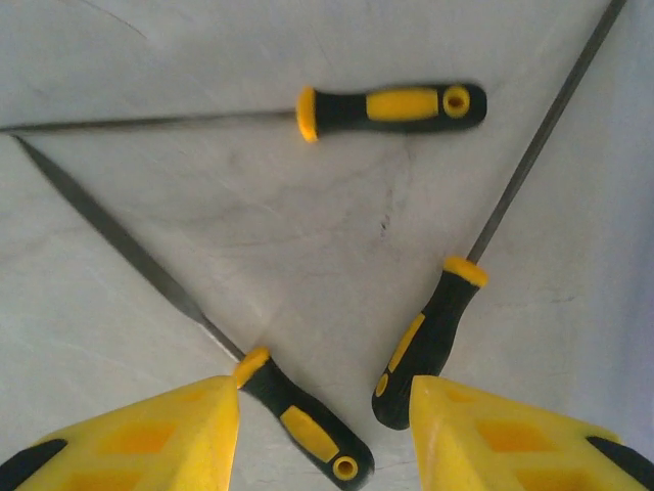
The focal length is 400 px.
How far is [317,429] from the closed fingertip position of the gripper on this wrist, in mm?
49

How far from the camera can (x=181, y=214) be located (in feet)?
0.472

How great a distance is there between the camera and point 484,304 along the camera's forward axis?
14.3cm

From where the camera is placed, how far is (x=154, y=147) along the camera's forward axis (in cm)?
14.2

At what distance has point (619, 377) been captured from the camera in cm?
14.4

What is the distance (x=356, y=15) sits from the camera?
137 millimetres

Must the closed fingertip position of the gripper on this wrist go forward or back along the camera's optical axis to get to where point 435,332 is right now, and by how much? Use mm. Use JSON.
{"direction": "forward", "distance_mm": 38}

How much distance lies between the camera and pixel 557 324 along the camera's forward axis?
0.143 metres

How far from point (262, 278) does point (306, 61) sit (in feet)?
0.254

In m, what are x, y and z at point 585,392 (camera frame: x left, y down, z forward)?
(-0.096, 0.053, 0.145)

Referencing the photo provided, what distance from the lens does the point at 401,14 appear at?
13.7 cm

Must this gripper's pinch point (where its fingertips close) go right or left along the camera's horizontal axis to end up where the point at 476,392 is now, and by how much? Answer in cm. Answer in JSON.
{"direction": "right", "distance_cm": 3.0}

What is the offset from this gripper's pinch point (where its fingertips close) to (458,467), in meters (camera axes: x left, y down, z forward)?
(-0.021, 0.000, -0.029)

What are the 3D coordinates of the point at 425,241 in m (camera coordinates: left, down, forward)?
(-0.037, -0.002, 0.142)

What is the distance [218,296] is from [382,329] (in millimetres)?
61

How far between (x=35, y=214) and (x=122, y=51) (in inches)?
2.62

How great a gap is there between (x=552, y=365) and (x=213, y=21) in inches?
6.77

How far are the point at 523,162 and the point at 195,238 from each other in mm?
119

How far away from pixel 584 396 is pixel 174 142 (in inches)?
6.86

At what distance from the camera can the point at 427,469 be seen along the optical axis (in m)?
0.081

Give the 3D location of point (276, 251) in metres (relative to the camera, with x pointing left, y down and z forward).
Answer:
(0.016, 0.002, 0.144)

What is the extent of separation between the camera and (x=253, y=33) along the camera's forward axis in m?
0.138
